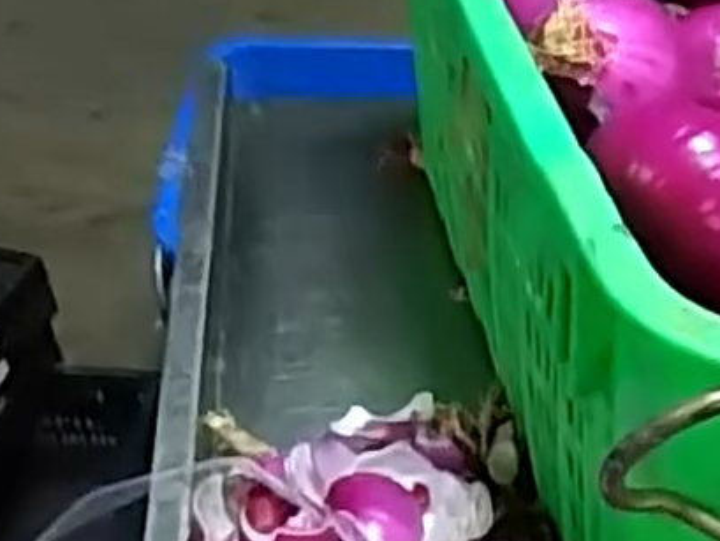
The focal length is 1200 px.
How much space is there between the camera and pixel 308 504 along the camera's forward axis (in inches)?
24.61

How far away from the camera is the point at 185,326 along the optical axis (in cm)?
75.8

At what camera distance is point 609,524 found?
53.0cm

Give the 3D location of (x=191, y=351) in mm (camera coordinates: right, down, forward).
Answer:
(-97, 49, 745)

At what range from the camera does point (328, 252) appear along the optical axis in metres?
0.85

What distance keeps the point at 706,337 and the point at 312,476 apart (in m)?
0.34

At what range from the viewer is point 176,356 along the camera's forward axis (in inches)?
28.91

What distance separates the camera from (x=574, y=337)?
0.44 metres

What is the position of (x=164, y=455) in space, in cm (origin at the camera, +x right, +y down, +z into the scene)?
(-10.2, 10.0, 66.8)

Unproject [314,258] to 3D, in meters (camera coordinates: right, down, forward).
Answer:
(-0.028, -0.008, 0.852)

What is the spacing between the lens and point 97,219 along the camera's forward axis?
219.4cm

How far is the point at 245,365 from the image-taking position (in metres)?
0.77

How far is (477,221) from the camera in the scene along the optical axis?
0.62 m
